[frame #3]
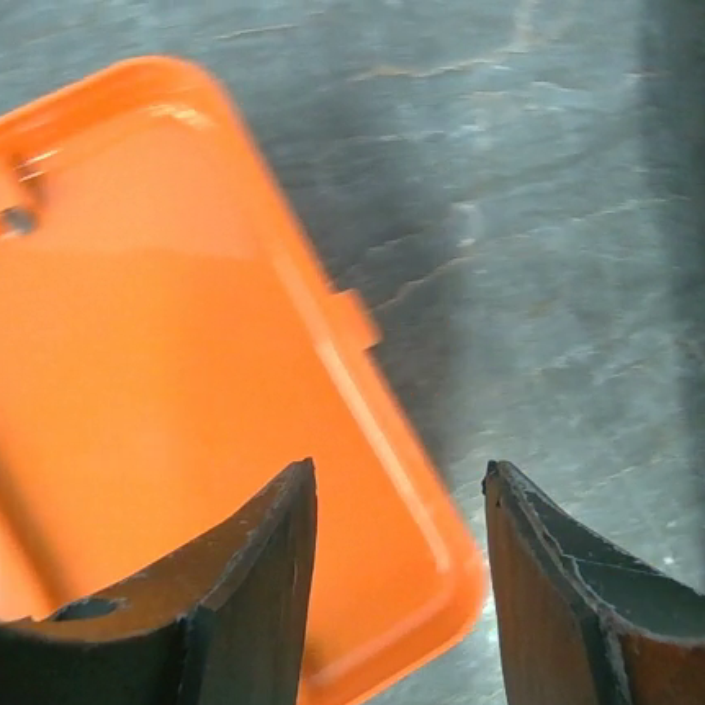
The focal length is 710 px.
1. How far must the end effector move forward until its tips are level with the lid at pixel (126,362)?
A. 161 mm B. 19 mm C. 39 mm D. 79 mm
D.
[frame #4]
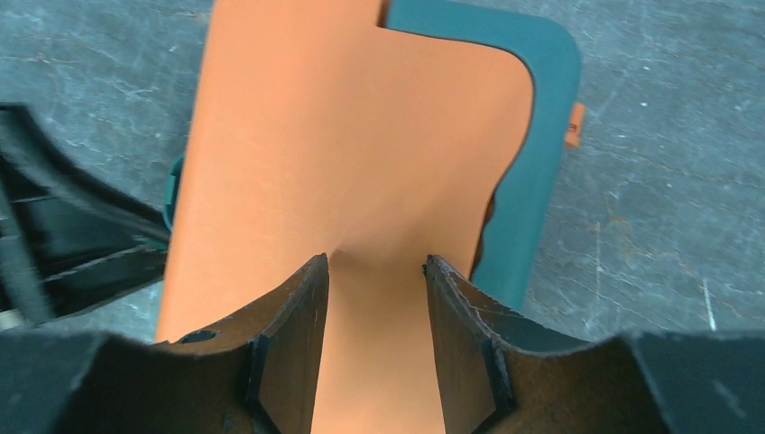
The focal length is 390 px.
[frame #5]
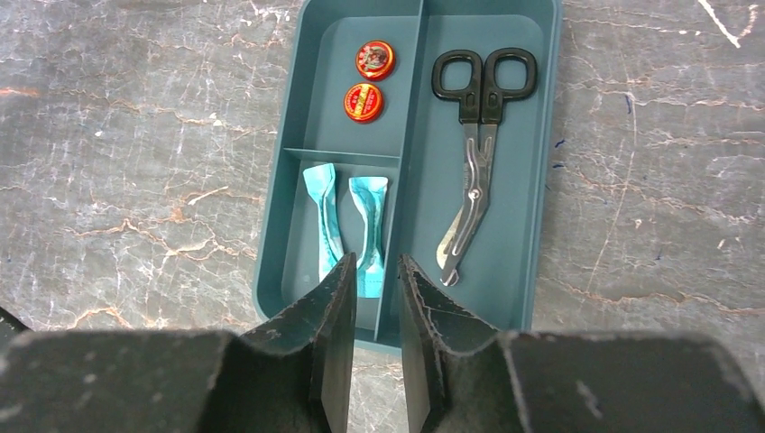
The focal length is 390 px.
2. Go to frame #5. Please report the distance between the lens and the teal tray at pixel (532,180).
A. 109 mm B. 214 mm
B.
